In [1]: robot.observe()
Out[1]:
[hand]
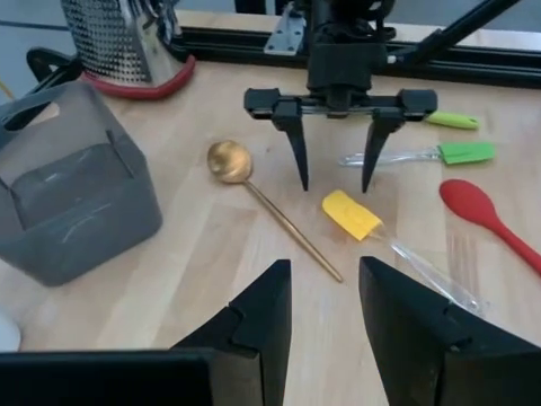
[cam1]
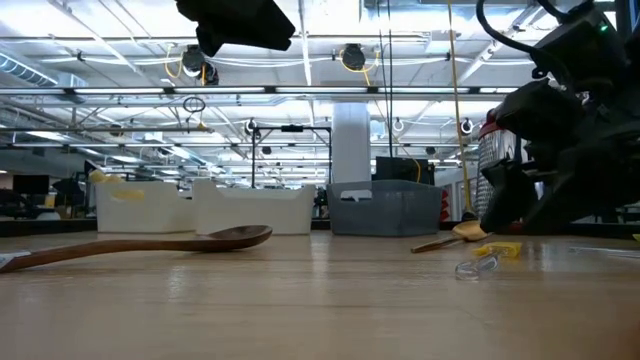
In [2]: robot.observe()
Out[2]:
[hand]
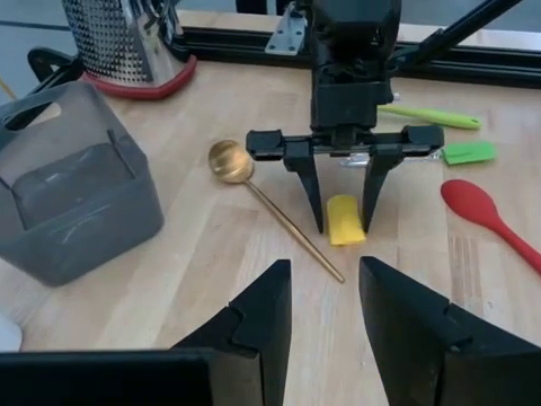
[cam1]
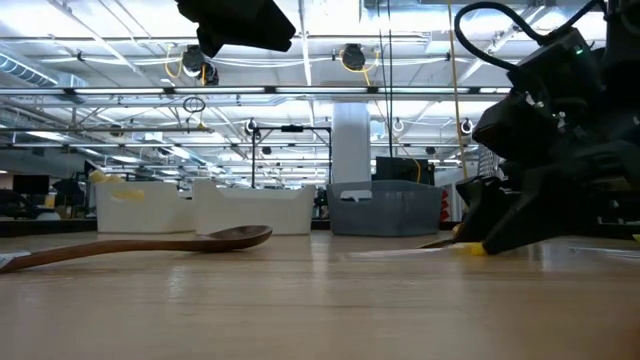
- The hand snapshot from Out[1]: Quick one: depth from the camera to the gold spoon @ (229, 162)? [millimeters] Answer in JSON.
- {"result_mm": 394}
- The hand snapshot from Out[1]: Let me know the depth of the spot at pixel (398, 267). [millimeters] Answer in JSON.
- {"result_mm": 319}
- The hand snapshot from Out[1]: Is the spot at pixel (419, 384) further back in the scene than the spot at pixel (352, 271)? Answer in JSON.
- {"result": false}
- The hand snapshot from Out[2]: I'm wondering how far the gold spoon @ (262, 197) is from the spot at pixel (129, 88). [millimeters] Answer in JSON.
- {"result_mm": 269}
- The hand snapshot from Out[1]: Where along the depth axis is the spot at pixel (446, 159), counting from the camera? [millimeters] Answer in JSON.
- {"result_mm": 396}
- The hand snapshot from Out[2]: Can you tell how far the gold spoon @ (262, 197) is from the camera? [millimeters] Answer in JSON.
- {"result_mm": 381}
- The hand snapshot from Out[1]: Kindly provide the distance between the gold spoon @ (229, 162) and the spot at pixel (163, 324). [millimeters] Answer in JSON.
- {"result_mm": 175}
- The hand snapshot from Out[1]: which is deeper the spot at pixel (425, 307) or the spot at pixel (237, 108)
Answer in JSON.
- {"result": "spot at pixel (237, 108)"}
